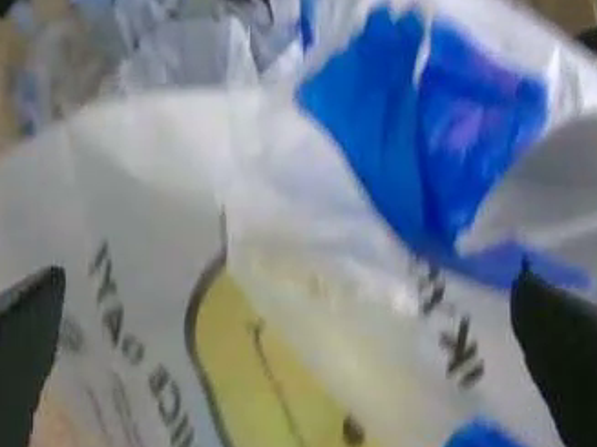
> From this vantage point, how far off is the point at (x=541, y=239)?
Around 20.9 cm.
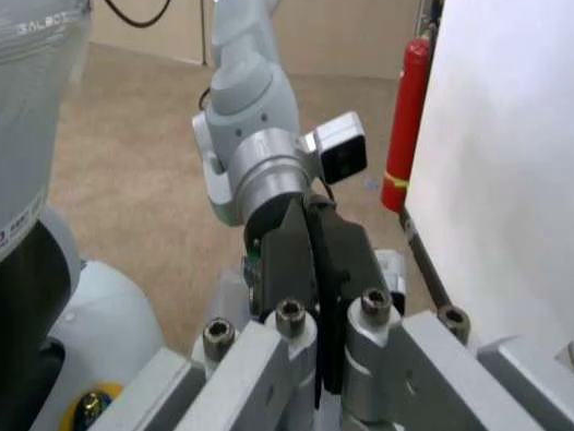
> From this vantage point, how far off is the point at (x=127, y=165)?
Around 137.8 cm.
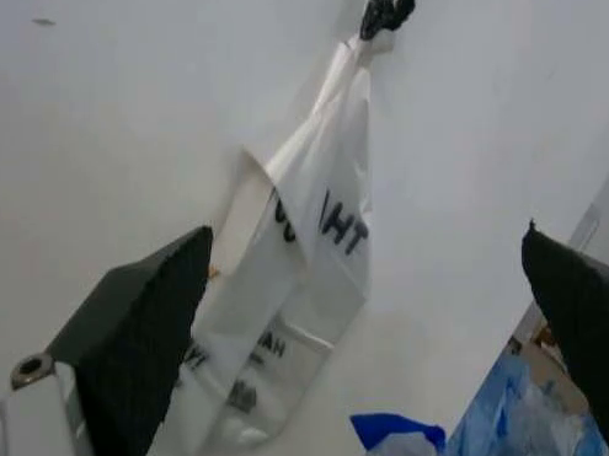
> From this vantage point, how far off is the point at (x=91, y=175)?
Around 35.5 cm.
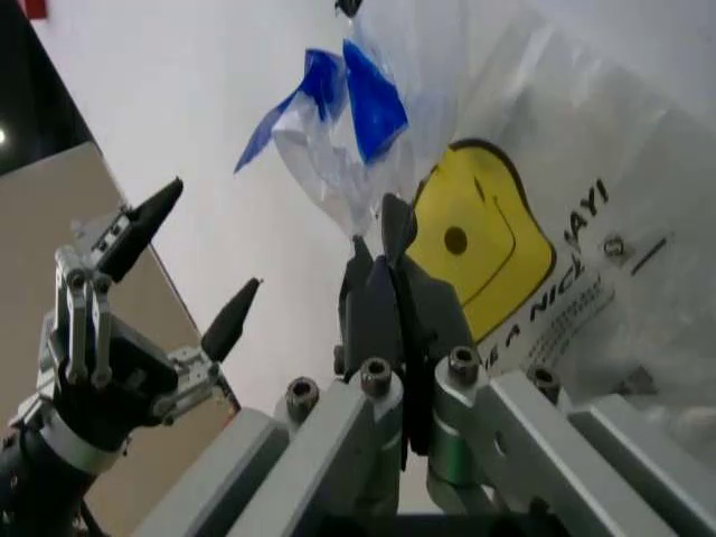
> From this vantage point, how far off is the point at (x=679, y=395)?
Around 30.5 cm.
